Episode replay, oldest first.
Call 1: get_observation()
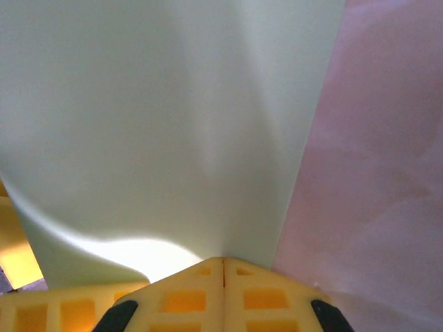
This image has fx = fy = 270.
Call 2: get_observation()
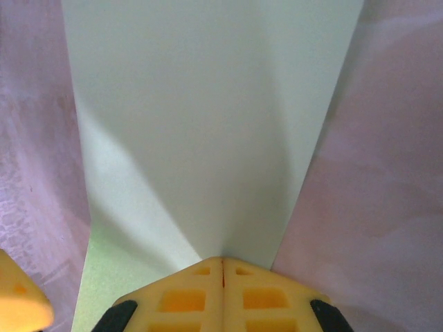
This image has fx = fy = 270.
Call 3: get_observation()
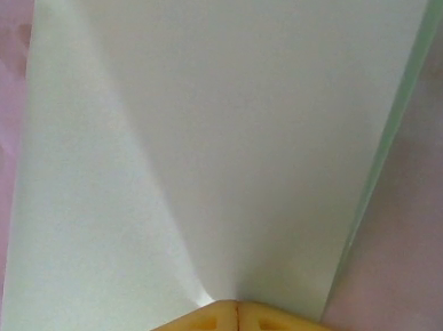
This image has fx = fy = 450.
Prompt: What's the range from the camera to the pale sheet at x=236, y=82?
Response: 8.3 centimetres

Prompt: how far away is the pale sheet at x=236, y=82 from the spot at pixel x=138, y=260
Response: 5.7 centimetres

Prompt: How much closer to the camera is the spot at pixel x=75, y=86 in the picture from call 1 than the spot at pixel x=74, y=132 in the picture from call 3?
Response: 4.6 centimetres

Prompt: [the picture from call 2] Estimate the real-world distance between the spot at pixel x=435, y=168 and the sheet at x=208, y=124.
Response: 5.7 centimetres

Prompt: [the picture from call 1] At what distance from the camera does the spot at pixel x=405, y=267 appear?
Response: 5.8 centimetres

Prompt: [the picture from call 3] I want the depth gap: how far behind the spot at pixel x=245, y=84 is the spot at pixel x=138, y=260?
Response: 3.4 centimetres

